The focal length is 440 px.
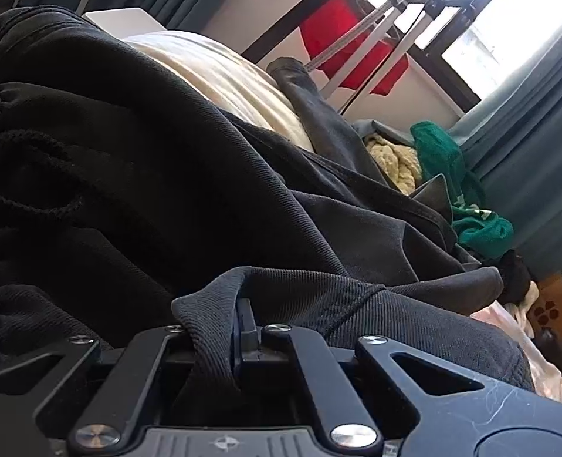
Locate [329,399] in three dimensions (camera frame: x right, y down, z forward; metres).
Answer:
(0.009, 0.030, 0.074)

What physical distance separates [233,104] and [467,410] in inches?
16.75

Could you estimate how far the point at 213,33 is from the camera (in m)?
1.63

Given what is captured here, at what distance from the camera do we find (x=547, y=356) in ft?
4.05

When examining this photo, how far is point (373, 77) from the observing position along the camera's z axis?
112.7cm

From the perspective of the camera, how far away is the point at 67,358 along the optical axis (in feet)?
0.27

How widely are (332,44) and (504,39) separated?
1.04 m

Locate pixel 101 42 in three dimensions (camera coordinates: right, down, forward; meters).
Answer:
(-0.103, -0.108, 0.224)

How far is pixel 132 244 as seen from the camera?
20.5cm

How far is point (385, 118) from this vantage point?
172.5cm

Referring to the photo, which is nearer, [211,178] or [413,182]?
[211,178]

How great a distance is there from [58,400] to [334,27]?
1.26 m

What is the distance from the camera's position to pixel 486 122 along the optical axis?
5.159 ft

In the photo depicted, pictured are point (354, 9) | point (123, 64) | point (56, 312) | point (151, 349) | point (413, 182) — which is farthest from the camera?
point (413, 182)

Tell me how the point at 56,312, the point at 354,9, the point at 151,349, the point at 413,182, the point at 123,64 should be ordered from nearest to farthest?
1. the point at 151,349
2. the point at 56,312
3. the point at 123,64
4. the point at 354,9
5. the point at 413,182

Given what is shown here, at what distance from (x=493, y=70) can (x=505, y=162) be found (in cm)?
40.7

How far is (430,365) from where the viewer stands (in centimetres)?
8.8

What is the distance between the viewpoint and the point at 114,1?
1.50 metres

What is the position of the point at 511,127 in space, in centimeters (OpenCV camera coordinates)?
(95.4, -39.0, 158.4)

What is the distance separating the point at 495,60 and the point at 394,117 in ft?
1.83

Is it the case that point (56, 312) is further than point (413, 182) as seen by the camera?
No

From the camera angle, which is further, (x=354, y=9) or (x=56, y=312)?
(x=354, y=9)

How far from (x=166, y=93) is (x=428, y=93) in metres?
1.68
